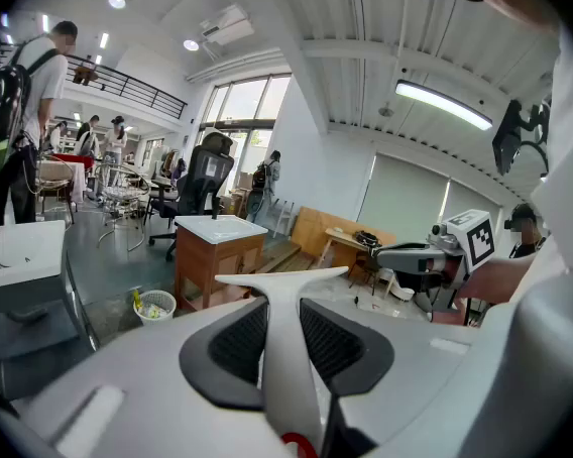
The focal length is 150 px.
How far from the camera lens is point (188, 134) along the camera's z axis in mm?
4201

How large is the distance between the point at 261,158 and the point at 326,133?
176.4cm

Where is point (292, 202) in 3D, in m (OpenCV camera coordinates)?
(0.112, -0.538, 3.016)

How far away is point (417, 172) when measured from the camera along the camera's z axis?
2387mm

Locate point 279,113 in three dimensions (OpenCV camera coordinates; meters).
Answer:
(-0.148, -2.816, 3.161)

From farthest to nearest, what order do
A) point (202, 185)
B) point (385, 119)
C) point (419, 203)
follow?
point (419, 203) > point (385, 119) > point (202, 185)

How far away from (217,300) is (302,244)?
96.24 inches

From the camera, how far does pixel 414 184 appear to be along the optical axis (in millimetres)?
2435

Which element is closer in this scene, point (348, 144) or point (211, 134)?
point (211, 134)

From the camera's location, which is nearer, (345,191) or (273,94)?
(345,191)

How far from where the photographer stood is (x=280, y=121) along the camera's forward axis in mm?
3173

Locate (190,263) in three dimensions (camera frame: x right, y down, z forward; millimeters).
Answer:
(-618, 227, 867)

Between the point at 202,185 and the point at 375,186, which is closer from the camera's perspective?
the point at 202,185

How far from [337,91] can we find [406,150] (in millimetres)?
1765

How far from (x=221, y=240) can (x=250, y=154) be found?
148.73 inches

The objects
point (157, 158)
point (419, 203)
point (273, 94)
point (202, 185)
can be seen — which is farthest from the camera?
point (157, 158)

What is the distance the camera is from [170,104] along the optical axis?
369.3 cm

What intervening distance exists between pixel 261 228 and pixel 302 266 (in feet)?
4.542

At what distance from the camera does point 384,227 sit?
2.709m

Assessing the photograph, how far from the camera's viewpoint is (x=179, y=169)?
3.996m

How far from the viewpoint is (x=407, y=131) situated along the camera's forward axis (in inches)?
80.57

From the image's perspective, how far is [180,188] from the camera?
44.43 inches

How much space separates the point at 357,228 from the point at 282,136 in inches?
102.93
